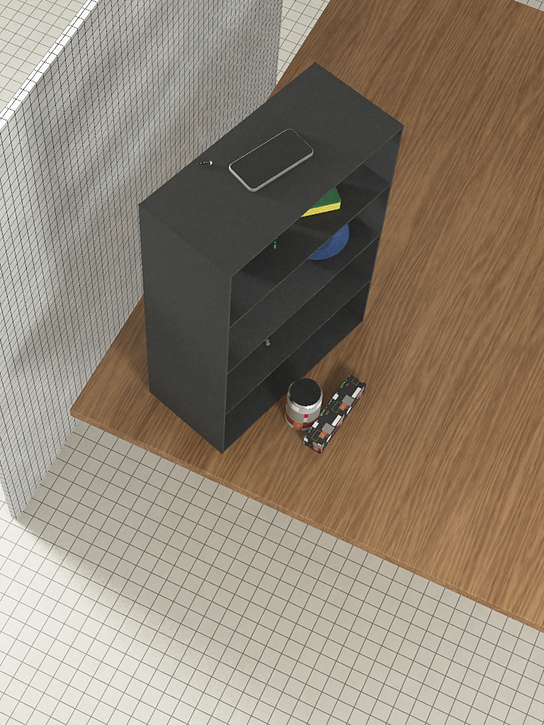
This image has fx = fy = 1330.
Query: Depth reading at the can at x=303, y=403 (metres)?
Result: 2.79 m
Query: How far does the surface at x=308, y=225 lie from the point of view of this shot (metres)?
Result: 2.53 m
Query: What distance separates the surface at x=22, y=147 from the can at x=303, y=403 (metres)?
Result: 0.78 m
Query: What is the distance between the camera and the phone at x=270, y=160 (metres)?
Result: 2.38 m
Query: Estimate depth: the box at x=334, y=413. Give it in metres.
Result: 2.86 m
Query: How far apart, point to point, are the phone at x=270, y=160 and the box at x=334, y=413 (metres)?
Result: 0.69 m
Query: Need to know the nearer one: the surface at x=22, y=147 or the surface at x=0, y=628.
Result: the surface at x=22, y=147
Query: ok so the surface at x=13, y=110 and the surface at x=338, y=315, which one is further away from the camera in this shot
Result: the surface at x=338, y=315
